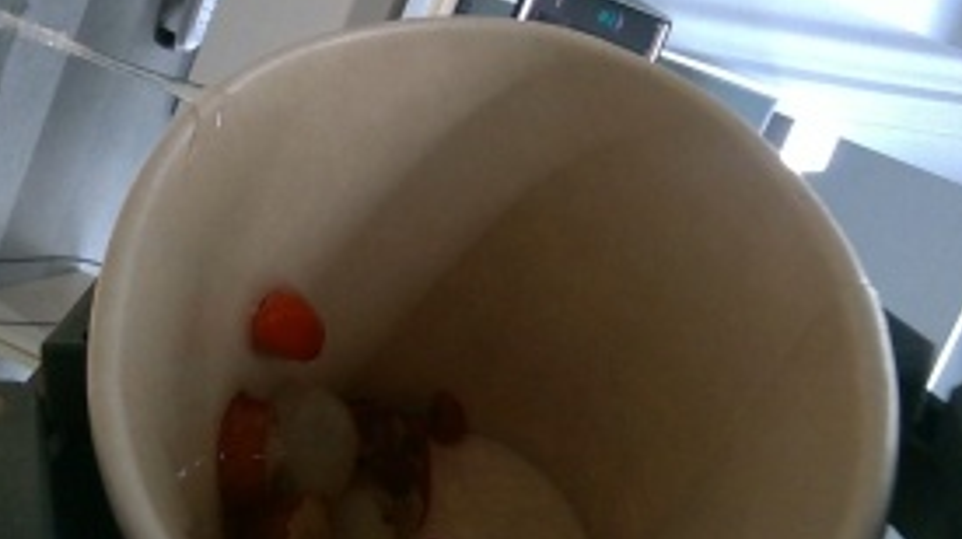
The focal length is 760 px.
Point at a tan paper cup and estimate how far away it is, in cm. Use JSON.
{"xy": [557, 246], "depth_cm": 11.7}
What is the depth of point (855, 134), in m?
2.02
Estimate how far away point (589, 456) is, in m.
0.13
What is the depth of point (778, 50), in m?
1.66
